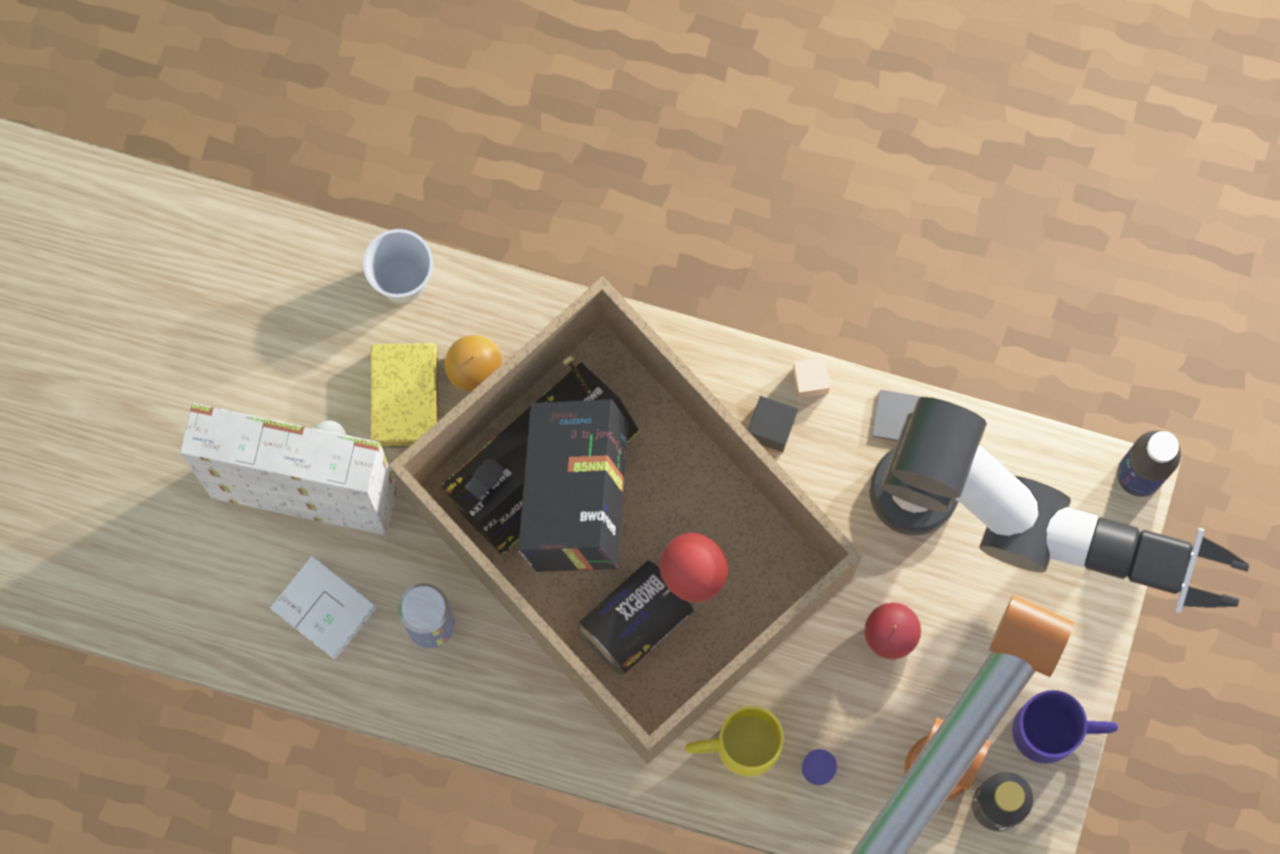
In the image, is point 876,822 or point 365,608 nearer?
point 876,822

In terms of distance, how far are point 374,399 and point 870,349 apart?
3.691ft

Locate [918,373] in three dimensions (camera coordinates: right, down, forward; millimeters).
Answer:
(376, -72, 4728)

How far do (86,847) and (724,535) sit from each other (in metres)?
1.235

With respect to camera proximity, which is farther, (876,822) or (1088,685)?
(1088,685)

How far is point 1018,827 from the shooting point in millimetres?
3737

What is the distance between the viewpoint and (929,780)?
10.265 feet

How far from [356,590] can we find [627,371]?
0.379 meters

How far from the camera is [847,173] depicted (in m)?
4.779

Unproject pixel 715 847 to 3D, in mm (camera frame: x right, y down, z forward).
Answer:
(99, 554, 4609)

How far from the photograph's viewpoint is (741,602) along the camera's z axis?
12.394ft

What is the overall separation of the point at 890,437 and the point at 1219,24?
4.184 ft

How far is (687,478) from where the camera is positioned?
3803 mm

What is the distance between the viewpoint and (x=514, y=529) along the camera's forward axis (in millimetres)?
3741

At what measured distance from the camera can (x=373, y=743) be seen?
4.632 metres

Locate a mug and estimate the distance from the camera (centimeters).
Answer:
(1053,726), 375.3 centimeters

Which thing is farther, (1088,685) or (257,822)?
(257,822)

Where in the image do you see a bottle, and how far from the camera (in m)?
[1149,463], 3.671 m

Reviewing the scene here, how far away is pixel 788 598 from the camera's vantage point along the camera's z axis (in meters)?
3.779
